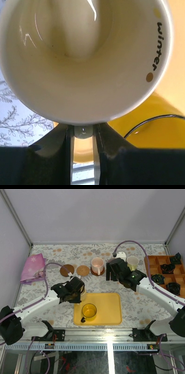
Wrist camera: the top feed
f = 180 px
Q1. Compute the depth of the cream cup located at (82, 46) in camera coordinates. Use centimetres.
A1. About 17.6 centimetres

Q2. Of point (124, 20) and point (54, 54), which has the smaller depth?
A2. Point (124, 20)

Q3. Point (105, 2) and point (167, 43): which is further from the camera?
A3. Point (105, 2)

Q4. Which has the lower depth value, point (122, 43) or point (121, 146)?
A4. Point (121, 146)

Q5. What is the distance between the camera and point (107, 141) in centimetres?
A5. About 8.4 centimetres

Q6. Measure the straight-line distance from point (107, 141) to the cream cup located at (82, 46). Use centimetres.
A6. About 11.6 centimetres

